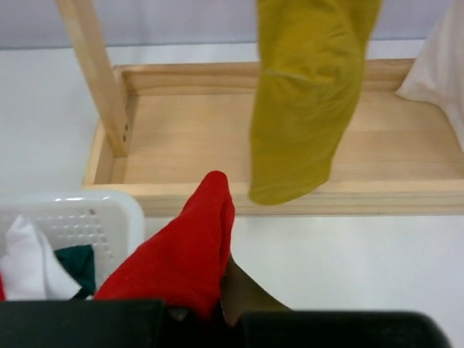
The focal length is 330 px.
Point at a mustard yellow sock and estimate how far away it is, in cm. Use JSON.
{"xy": [313, 41], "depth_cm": 17.7}
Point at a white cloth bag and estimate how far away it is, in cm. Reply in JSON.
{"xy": [437, 80], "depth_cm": 44.0}
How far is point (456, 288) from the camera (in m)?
0.345
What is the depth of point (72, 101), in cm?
53.1
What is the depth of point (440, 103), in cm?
47.0
